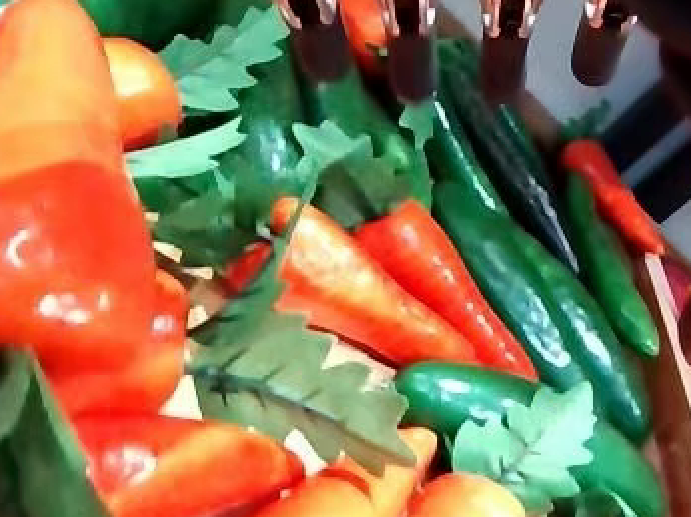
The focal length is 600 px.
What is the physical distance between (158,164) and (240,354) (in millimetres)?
75

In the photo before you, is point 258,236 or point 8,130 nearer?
point 8,130

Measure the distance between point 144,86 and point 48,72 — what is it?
6.4 centimetres

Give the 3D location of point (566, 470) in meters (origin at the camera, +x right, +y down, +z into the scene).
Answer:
(0.094, 0.092, 0.250)

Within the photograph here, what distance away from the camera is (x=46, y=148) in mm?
145

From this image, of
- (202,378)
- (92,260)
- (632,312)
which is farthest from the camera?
(632,312)

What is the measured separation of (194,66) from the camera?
280mm

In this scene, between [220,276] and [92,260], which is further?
[220,276]

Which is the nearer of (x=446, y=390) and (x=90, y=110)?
(x=90, y=110)

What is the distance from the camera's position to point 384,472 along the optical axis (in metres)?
0.206

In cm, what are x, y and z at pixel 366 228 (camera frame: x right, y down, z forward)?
(1.1, -1.5, 30.8)

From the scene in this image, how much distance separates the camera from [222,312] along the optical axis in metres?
0.213

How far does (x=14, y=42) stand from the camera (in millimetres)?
175

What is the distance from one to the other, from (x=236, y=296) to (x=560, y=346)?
0.196 meters

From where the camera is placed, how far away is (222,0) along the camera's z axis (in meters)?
0.339

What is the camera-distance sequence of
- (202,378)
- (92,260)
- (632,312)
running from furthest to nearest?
1. (632,312)
2. (202,378)
3. (92,260)

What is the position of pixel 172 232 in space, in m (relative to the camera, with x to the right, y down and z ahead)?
(-0.059, -0.010, 0.231)

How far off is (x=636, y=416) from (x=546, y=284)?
0.094 m

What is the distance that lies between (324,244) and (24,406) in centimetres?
15.3

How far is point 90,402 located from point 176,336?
0.099 ft

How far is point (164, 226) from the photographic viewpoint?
0.751 feet

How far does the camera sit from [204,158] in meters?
0.244

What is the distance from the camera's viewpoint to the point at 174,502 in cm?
16.5
